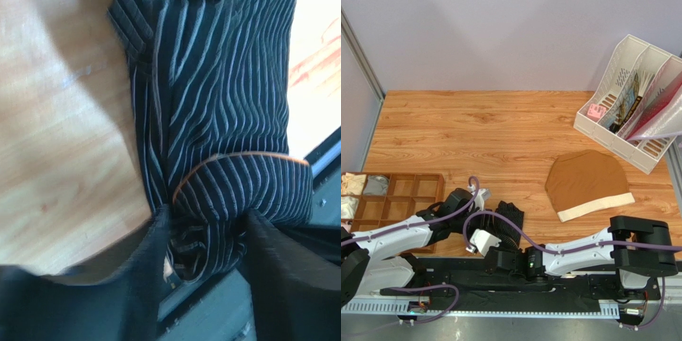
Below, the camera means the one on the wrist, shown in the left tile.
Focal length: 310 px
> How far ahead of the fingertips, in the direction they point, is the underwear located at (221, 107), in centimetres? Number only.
2.8
